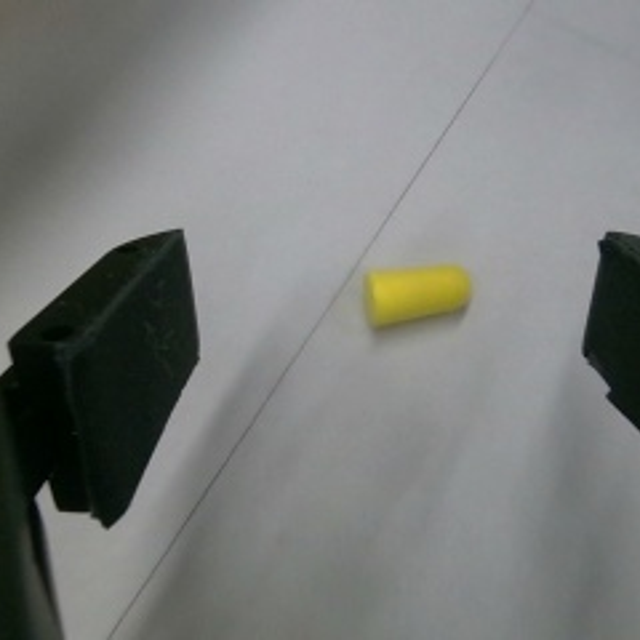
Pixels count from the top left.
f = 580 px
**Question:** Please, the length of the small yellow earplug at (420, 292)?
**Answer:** 25mm

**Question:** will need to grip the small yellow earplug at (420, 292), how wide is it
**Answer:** 12mm

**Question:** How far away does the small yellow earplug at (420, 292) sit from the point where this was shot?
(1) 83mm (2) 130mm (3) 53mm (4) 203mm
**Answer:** 2

